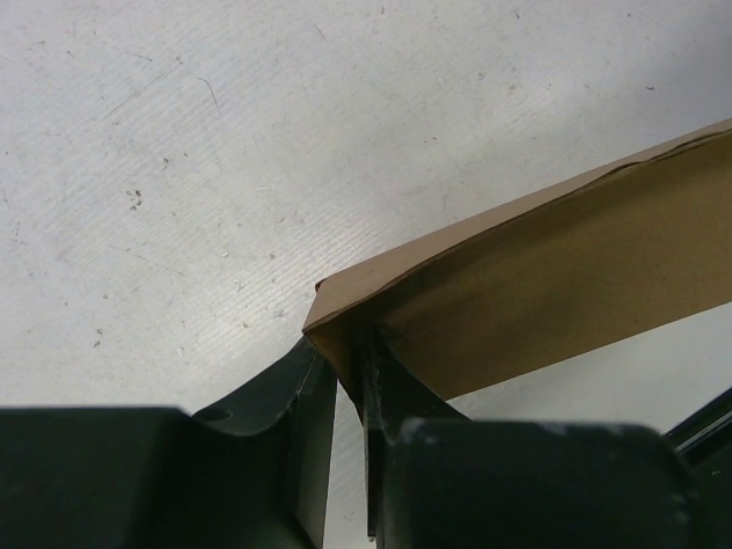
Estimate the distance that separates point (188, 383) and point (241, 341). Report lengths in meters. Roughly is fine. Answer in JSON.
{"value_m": 0.04}
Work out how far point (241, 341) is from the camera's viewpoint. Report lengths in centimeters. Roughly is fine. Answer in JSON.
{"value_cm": 24}
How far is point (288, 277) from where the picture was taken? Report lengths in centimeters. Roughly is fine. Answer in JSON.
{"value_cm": 24}
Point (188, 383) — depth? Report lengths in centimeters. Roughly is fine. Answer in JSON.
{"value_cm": 24}
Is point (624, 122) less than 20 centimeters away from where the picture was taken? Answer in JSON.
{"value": false}
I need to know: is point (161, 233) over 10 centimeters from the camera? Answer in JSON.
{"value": true}
